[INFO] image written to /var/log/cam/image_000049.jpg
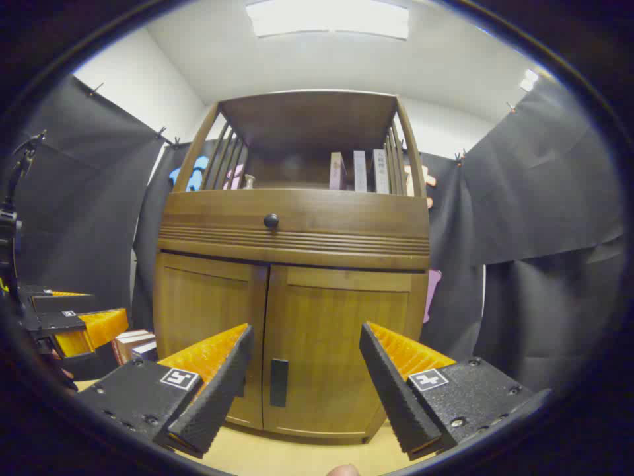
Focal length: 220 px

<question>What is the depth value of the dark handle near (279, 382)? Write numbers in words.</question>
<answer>Twenty-nine centimetres.</answer>
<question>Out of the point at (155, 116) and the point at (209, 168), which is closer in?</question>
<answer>The point at (209, 168).</answer>
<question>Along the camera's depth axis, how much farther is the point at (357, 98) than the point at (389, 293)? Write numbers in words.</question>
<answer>Nineteen centimetres.</answer>
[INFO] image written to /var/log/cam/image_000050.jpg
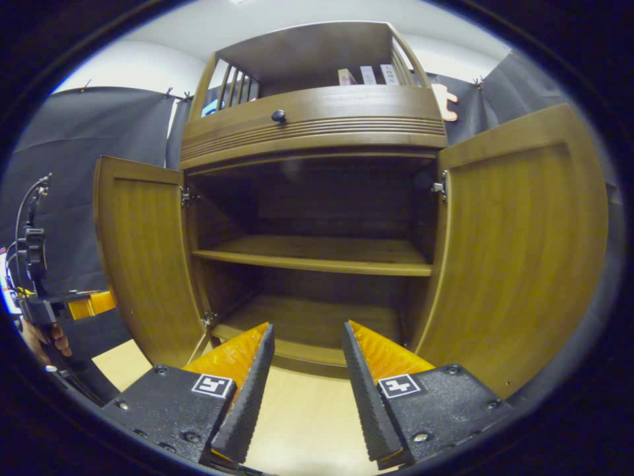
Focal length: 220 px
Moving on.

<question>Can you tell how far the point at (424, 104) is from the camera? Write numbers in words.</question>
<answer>Twenty-five centimetres.</answer>
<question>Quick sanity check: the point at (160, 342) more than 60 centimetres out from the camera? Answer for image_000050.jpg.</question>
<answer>No.</answer>
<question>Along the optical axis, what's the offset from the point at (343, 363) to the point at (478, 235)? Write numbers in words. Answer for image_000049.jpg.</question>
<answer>Fifty-three centimetres.</answer>
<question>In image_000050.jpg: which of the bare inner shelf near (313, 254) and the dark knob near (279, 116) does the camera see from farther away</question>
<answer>The bare inner shelf.</answer>
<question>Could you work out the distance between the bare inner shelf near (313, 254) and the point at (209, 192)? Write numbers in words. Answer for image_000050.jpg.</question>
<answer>Thirty-one centimetres.</answer>
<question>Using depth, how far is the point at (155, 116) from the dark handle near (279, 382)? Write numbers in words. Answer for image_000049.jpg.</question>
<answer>One hundred seventy centimetres.</answer>
